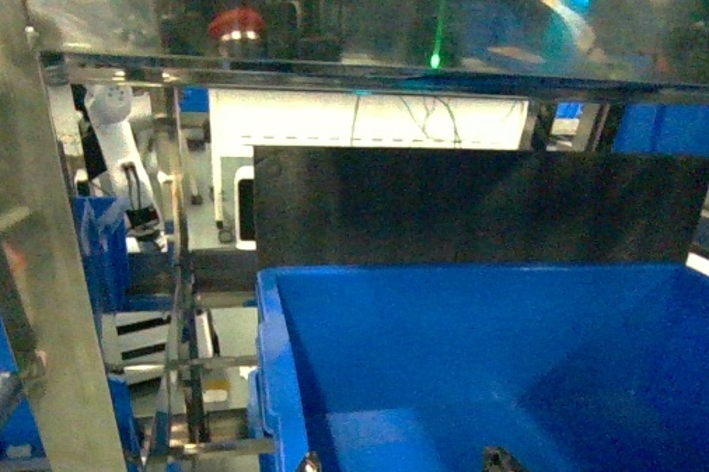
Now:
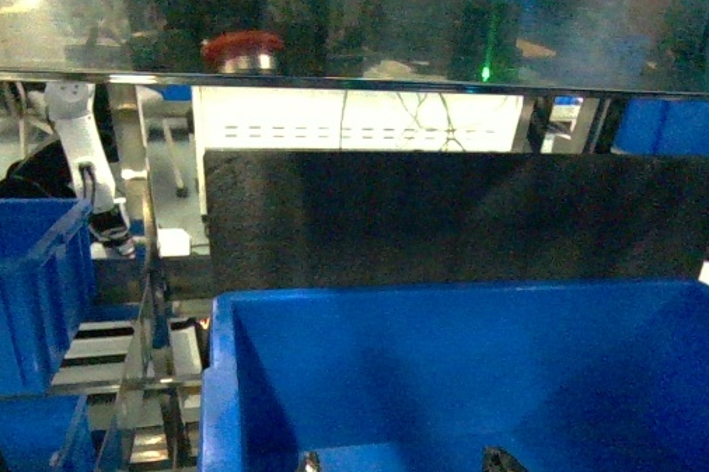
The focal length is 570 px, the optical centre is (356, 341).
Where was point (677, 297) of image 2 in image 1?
[665, 279]
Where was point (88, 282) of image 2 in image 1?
[126, 273]
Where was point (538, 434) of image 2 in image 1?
[542, 404]
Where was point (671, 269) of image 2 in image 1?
[660, 254]
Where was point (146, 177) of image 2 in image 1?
[175, 180]
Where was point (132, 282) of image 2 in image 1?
[163, 274]
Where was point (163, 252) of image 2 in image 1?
[191, 247]
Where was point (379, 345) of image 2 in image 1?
[400, 318]
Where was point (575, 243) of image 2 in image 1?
[574, 229]
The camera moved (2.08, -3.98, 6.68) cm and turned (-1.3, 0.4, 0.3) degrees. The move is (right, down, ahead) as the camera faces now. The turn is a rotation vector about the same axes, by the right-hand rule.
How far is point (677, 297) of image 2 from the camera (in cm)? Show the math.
In image 1: (665, 279)
Lens distortion: small
With the camera's turn undone = (665, 279) rotated by (1.3, -0.4, -0.3) degrees = (660, 265)
Parallax in y = 265 - 297 = -32 px
Pixels from centre = 265 - 341 = -76 px
Depth = (focal length · move down - pixels from centre · move ahead) / parallax = (570 · (-3.98) - (-76) · 6.68) / (-32) = (-2268.6 - (-507.68)) / (-32) = -1760.92 / (-32) = 55.0 cm
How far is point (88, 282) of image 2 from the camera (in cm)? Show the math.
In image 1: (126, 273)
Lens distortion: small
With the camera's turn undone = (126, 273) rotated by (1.3, -0.4, -0.3) degrees = (120, 261)
Parallax in x = 120 - 88 = 32 px
Pixels from centre = 120 - 356 = -236 px
Depth = (focal length · move right - pixels from centre · move ahead) / parallax = (570 · 2.08 - (-236) · 6.68) / 32 = (1185.6 - (-1576.48)) / 32 = 2762.08 / 32 = 86.3 cm
